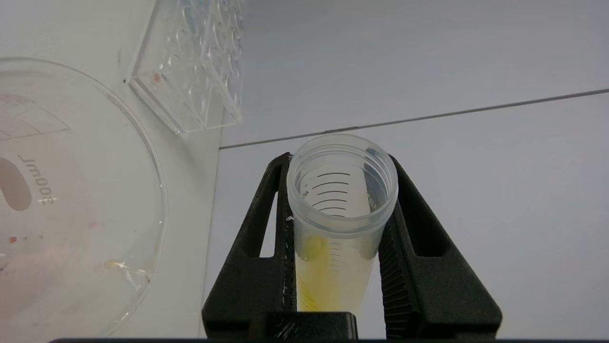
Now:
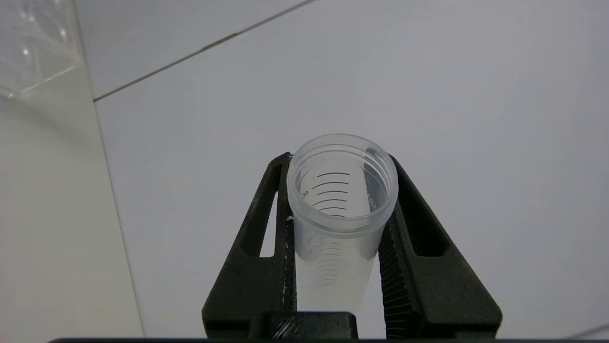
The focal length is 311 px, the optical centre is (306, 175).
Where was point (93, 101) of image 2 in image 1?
[219, 148]
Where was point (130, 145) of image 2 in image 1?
[239, 193]
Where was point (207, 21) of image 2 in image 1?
[335, 111]
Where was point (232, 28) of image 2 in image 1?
[355, 122]
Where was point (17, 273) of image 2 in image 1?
[139, 281]
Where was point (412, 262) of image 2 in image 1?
on the gripper
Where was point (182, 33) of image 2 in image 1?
[311, 115]
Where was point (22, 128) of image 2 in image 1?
[174, 159]
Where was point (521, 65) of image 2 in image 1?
out of view
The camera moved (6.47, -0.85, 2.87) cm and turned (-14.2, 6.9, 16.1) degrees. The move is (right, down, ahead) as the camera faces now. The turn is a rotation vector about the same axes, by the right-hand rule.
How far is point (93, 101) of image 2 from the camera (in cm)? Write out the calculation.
Same point in image 1: (219, 148)
Lens distortion: small
Corrected for the turn = (219, 148) rotated by (14.2, -6.9, -16.1) degrees = (156, 99)
Shift in x = 156 - 93 = 63 px
Pixels from centre = 156 - 306 = -150 px
Depth = (focal length * move right - pixels from centre * move ahead) / shift = (311 * 6.47 - (-150) * 2.87) / 63 = (2012.17 - (-430.5)) / 63 = 2442.67 / 63 = 38.8 cm
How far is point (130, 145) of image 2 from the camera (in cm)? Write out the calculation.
Same point in image 1: (239, 193)
Lens distortion: small
Corrected for the turn = (239, 193) rotated by (14.2, -6.9, -16.1) degrees = (195, 140)
Shift in x = 195 - 130 = 65 px
Pixels from centre = 195 - 306 = -111 px
Depth = (focal length * move right - pixels from centre * move ahead) / shift = (311 * 6.47 - (-111) * 2.87) / 65 = (2012.17 - (-318.57)) / 65 = 2330.74 / 65 = 35.9 cm
